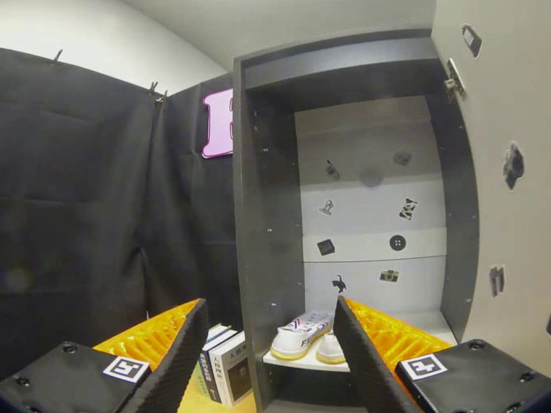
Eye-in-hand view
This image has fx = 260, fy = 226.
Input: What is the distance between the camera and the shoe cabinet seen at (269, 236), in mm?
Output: 467 mm
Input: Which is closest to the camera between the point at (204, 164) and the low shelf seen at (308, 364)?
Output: the low shelf seen at (308, 364)
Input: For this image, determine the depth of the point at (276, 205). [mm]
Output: 502 mm
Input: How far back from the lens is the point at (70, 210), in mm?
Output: 641 mm
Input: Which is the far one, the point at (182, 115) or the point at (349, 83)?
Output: the point at (182, 115)
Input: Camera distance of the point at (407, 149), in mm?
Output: 549 mm
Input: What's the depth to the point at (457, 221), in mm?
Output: 419 mm
